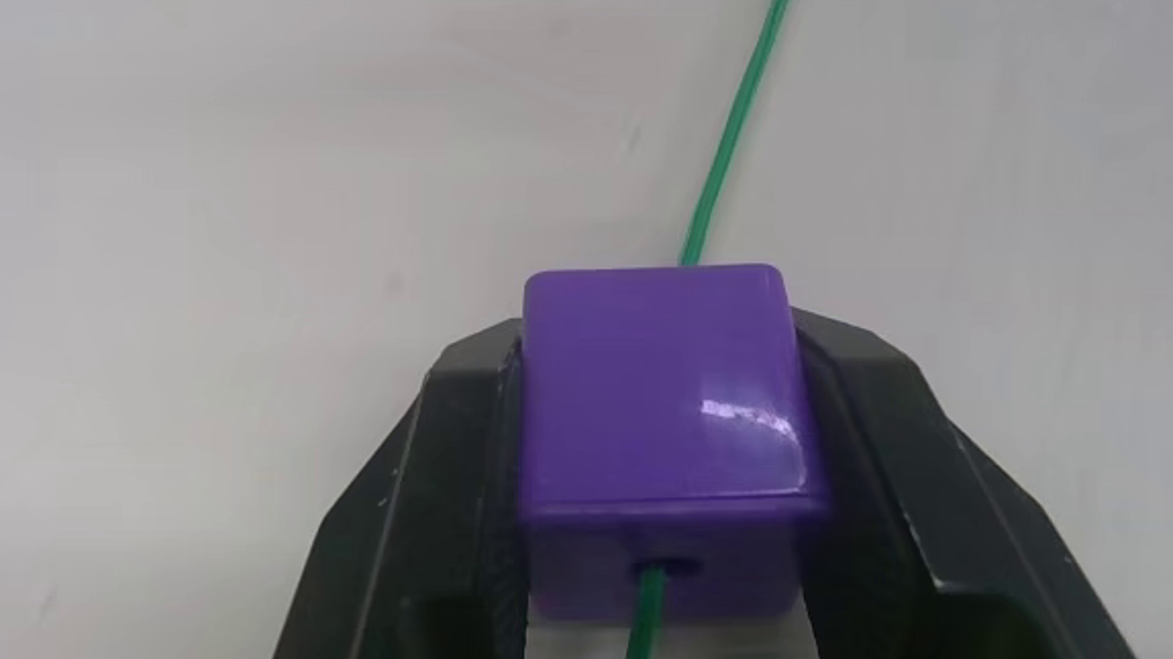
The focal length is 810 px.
Does a 6.7 cm opening suffice to grasp the purple block across its width? yep
